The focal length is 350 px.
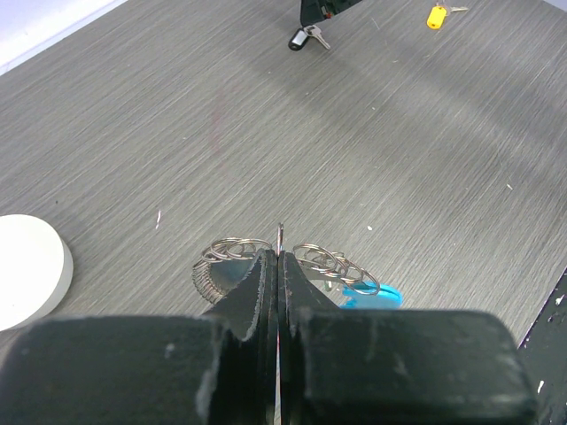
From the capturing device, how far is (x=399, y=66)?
0.493m

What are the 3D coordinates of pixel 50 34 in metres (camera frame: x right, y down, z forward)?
(-0.343, -0.264, 0.504)

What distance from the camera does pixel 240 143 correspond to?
1.426 feet

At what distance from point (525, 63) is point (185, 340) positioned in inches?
25.14

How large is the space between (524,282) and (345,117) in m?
0.283

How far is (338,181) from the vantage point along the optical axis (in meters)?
0.417

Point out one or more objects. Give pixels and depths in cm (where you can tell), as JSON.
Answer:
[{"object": "white bowl", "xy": [27, 266], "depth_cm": 33.1}, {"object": "keyring", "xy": [309, 261]}, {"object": "bench", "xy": [426, 159], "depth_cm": 43.2}, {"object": "yellow-headed key", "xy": [434, 15], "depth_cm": 53.2}, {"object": "black-headed key", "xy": [306, 36], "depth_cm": 50.8}, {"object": "blue tag", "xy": [372, 297]}]

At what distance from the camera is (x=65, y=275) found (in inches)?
12.87

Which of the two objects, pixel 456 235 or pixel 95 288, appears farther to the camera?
pixel 456 235

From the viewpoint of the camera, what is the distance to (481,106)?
468 millimetres

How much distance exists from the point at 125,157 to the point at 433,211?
37.5cm

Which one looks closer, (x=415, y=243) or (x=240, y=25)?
(x=415, y=243)

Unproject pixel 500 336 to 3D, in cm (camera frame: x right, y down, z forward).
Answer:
(2.1, 1.2, 3.3)

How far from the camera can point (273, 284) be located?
10.3 centimetres

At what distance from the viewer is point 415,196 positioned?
41.1 cm

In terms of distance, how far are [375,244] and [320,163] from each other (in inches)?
4.67

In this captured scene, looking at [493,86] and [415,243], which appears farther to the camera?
[493,86]

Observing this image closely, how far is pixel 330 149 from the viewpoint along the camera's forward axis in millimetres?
435
